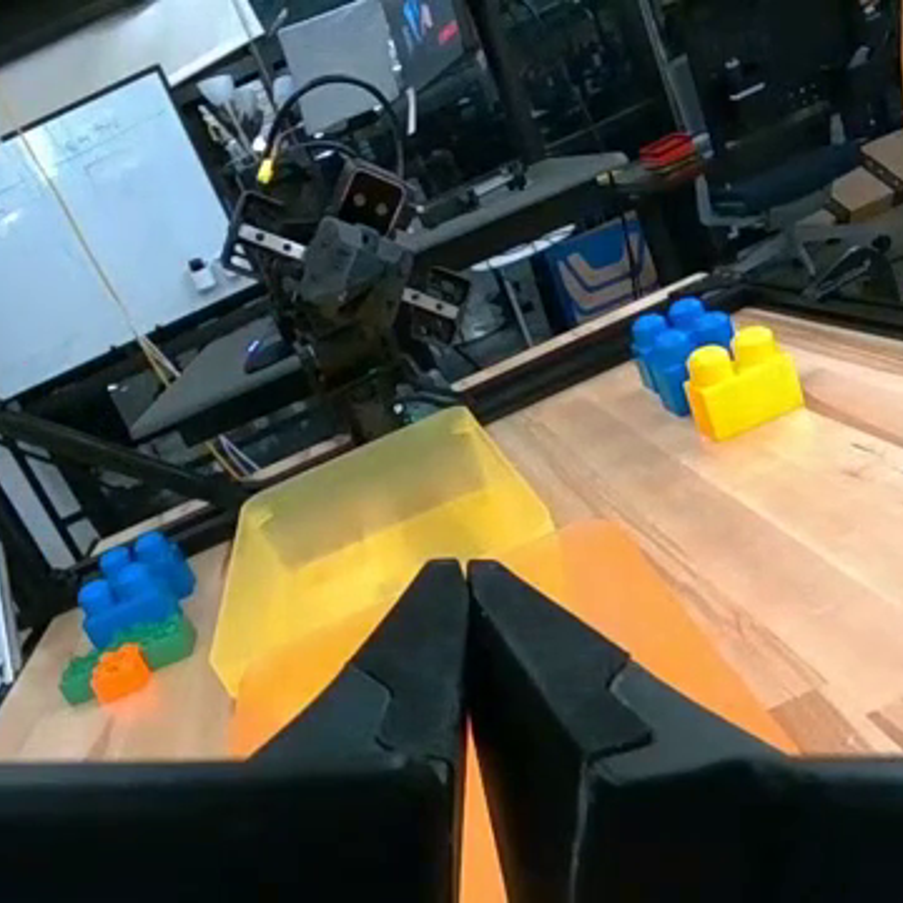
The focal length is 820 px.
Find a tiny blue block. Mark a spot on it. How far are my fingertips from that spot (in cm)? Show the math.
Where the fingertips would meet: pixel (475, 592), depth ≈ 10.9 cm
Tiny blue block: pixel (670, 349), depth ≈ 60.9 cm
Forward = object depth - fingertip depth = 60.9 - 10.9 = 50.0 cm
Right of the fingertips ≈ 19.5 cm
Down from the fingertips ≈ -9.6 cm
Straight-line distance = sqrt(forward^2 + right^2 + down^2) = sqrt(50.0^2 + 19.5^2 + (-9.6)^2) = 54.5 cm
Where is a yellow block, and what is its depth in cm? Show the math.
Location: (743, 392)
Edges: (690, 403), (791, 359)
Size in pixels = sqrt((791 - 690)^2 + (403 - 359)^2) = 110 px
Real size ≈ 6.9 cm
Distance from the camera = focal length * real size / size in pixels = 820 * 6.9 / 110 = 51.4 cm
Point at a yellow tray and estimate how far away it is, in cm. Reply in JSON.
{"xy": [420, 497], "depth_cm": 64.5}
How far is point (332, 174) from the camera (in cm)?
61.7
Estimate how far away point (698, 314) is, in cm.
62.0
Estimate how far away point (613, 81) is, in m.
3.804
